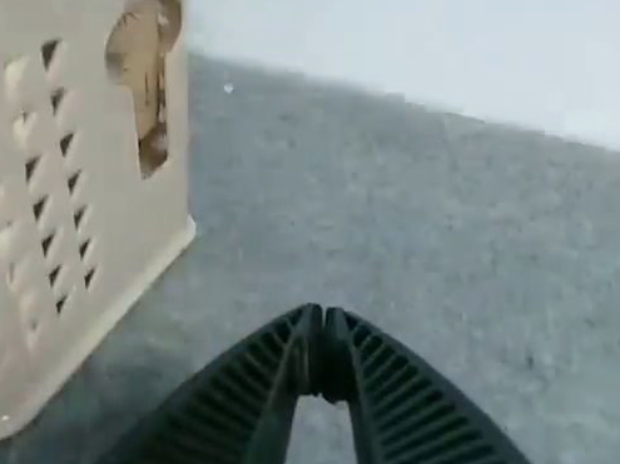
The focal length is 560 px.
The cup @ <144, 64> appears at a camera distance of 8 inches.
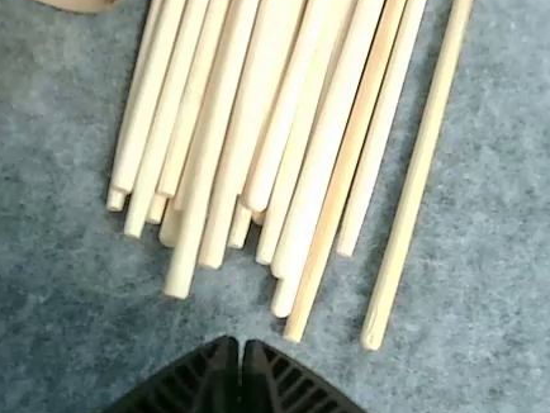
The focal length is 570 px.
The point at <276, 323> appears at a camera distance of 6 inches.
